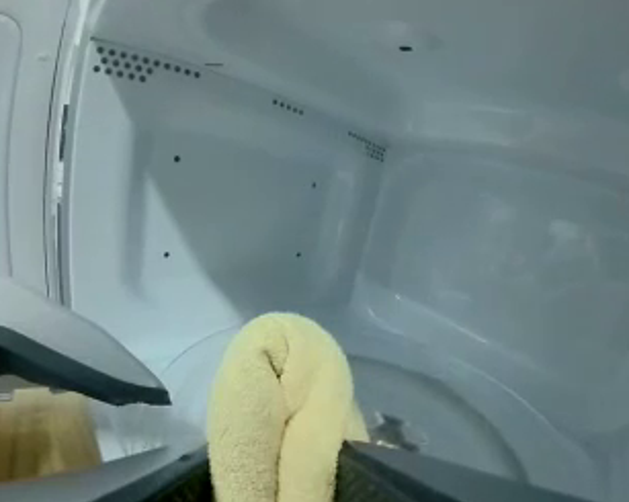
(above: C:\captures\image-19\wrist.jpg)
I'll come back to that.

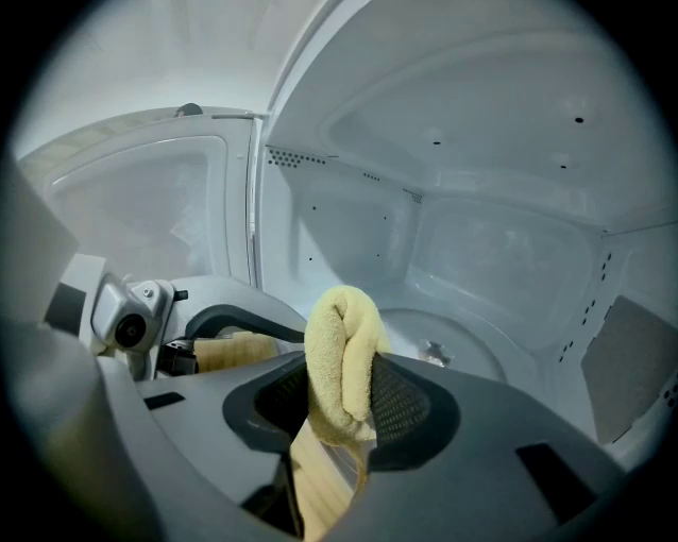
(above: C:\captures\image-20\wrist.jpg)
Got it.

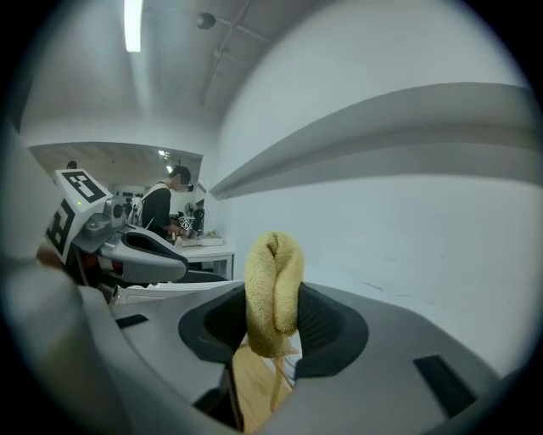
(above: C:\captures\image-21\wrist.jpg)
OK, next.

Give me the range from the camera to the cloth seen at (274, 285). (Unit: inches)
About 3.5in.
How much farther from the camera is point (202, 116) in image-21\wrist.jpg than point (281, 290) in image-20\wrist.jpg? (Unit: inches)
67.5in.
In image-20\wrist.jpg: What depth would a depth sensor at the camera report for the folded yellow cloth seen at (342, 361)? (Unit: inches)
About 3.2in.
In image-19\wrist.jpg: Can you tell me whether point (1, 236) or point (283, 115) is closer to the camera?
Point (1, 236).
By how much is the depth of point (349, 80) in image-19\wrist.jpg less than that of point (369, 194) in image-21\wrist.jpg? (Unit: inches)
6.9in.
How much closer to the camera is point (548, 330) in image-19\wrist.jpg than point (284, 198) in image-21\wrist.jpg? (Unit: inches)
19.6in.
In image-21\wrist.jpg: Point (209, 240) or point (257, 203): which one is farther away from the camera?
Point (209, 240).
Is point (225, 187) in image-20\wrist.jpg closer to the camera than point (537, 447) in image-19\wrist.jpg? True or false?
True.
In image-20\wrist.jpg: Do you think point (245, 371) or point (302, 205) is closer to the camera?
Point (245, 371).
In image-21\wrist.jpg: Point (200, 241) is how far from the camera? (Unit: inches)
About 58.8in.
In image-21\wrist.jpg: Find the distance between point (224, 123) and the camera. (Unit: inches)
About 66.9in.
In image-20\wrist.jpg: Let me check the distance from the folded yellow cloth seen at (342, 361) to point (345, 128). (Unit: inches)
About 6.4in.
